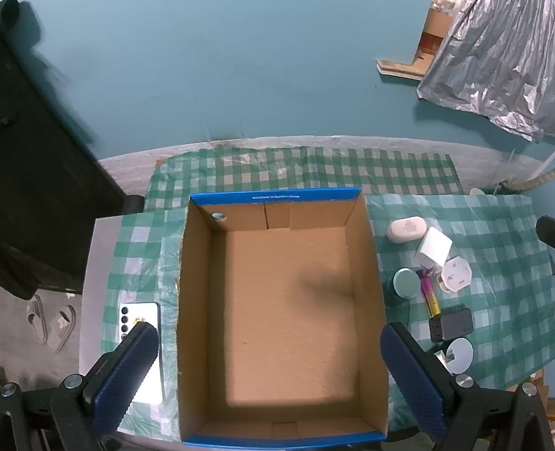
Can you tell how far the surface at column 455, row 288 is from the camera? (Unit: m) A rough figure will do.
0.37

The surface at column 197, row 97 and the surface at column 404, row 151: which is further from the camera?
surface at column 404, row 151

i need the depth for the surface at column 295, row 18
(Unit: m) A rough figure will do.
0.51

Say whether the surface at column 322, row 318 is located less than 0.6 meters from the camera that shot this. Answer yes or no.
yes

